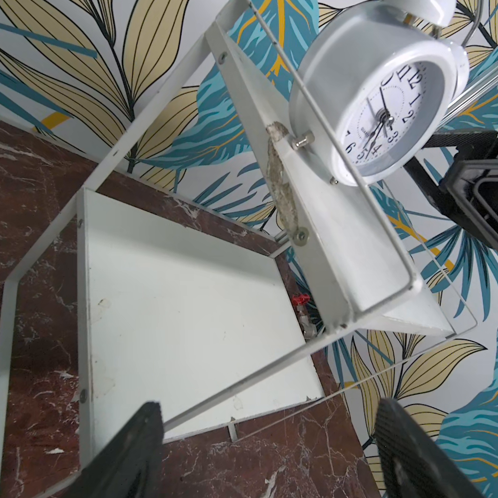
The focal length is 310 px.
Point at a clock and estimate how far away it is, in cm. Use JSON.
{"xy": [382, 75], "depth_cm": 15.3}
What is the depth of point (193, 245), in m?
0.353
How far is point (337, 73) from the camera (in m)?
0.158
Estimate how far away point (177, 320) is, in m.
0.277
